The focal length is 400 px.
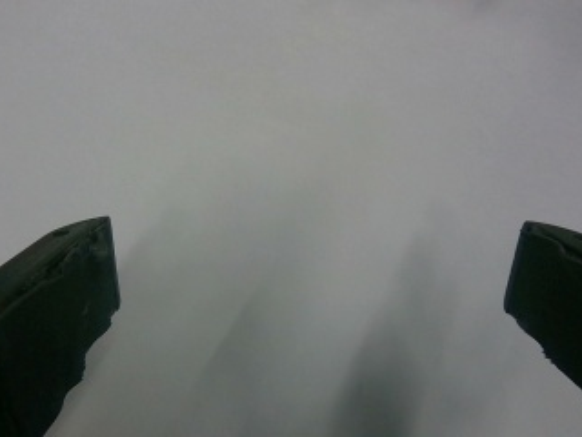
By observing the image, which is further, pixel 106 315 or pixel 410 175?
pixel 410 175

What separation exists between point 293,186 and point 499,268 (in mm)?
81

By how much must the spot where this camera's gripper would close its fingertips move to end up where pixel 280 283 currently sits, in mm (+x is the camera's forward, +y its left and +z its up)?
(25, 8, -15)

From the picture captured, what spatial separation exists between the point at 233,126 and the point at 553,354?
139 mm

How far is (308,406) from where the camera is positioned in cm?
12.0

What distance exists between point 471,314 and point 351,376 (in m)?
0.046

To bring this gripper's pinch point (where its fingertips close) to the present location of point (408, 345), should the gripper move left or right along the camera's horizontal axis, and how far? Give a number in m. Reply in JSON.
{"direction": "right", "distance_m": 0.033}

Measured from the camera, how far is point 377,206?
0.154 meters

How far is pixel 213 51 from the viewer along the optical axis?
7.73 inches

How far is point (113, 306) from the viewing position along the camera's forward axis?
0.288 ft

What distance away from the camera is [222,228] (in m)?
0.149

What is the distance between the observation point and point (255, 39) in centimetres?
20.2

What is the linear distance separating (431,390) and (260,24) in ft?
0.610

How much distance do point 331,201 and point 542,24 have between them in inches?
6.21

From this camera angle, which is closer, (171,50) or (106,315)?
(106,315)

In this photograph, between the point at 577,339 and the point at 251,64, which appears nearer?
the point at 577,339

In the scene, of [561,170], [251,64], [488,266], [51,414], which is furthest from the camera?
[251,64]

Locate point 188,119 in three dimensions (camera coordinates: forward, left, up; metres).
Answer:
(0.175, 0.046, 0.044)

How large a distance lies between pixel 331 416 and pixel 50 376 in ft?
0.269

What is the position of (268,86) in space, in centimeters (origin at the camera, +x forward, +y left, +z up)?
(18.5, 1.1, 6.2)

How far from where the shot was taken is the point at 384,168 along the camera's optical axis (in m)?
0.163

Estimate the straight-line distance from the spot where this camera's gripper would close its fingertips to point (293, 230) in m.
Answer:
0.035

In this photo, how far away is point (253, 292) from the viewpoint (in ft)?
0.450

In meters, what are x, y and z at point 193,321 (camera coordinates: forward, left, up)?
(0.132, 0.033, -0.035)

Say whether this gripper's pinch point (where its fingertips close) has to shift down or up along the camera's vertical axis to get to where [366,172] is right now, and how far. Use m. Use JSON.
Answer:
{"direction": "up", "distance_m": 0.026}

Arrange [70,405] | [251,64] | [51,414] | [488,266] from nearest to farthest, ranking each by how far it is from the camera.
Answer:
[51,414]
[70,405]
[488,266]
[251,64]

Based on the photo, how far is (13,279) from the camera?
2.50 inches
